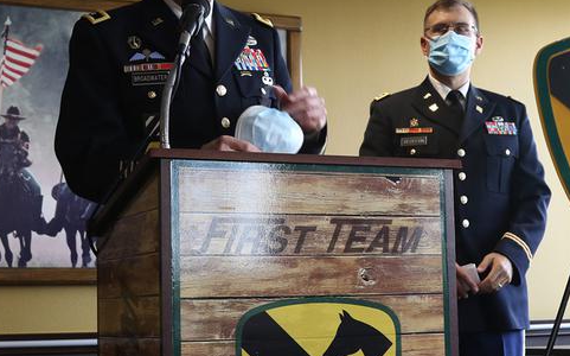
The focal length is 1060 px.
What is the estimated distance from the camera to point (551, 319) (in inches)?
224

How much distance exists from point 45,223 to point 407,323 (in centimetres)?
335

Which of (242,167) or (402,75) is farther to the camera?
(402,75)

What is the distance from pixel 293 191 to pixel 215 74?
1.78 ft

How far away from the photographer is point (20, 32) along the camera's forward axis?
4762 mm

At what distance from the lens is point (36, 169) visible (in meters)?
4.73

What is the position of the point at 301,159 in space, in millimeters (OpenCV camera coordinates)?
(25, -27, 1574)

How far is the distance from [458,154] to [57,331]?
96.6 inches

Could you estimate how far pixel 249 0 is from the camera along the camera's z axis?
5247 millimetres

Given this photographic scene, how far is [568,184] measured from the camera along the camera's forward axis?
2.25 m

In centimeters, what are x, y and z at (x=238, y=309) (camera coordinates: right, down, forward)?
(-7, 19, 151)

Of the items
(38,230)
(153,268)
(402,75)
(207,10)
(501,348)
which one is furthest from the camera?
(402,75)

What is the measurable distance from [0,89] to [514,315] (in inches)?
109

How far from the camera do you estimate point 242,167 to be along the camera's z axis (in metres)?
1.55

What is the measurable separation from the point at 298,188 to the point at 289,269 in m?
0.12

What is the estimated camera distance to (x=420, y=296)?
163cm

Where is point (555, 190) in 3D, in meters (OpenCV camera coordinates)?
(1.50, 0.07, 5.88)

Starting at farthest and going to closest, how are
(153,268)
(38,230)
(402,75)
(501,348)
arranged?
(402,75), (38,230), (501,348), (153,268)

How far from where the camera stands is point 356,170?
161 cm

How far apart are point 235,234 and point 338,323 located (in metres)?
0.21

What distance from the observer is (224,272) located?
1.51 metres

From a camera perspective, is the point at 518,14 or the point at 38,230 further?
the point at 518,14

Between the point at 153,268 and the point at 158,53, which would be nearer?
the point at 153,268
